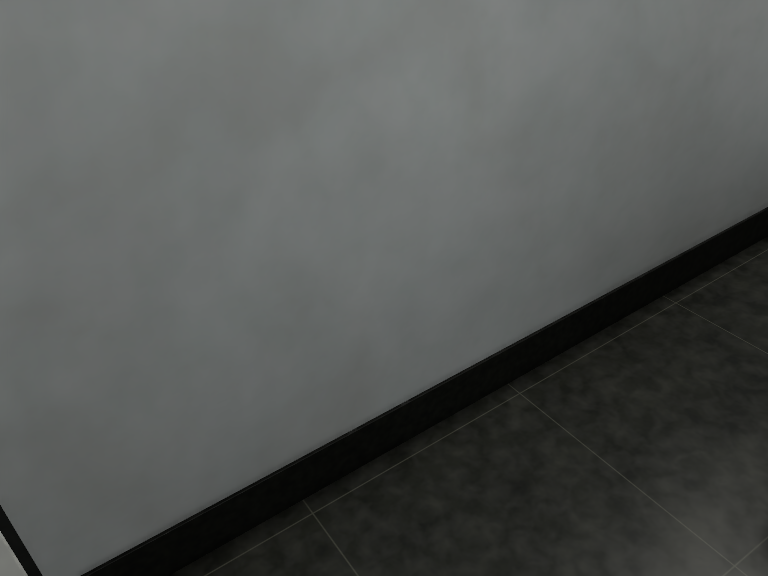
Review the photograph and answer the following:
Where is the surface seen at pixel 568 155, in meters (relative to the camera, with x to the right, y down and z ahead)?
(0.403, -0.289, 1.546)

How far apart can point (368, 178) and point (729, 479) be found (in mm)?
1020

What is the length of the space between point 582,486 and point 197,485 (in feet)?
2.67

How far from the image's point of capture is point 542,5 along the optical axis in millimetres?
1307

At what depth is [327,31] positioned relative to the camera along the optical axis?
1.09 m

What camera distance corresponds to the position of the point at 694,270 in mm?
2104

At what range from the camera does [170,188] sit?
3.472 ft

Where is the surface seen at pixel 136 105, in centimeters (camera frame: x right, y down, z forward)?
(-34.1, -25.1, 97.4)

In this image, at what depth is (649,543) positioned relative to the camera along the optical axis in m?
1.42

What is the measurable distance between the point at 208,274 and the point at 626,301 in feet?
4.10

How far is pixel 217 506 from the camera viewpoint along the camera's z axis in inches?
55.70

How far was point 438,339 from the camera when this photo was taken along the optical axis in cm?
158.3

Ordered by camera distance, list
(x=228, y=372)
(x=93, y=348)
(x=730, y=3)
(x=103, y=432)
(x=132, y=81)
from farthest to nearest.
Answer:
(x=730, y=3), (x=228, y=372), (x=103, y=432), (x=93, y=348), (x=132, y=81)

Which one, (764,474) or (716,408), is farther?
(716,408)

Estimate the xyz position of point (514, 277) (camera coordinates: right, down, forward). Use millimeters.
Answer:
(302, -24, 1637)

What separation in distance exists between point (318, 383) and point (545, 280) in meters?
0.63

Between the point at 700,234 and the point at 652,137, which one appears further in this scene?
the point at 700,234

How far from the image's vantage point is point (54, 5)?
864mm

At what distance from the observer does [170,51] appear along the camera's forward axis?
967 millimetres

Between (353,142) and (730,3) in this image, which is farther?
(730,3)

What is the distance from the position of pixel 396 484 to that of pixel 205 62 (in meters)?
0.99

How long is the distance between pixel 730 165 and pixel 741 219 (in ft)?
0.85

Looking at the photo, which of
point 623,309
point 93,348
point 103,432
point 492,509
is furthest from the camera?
point 623,309
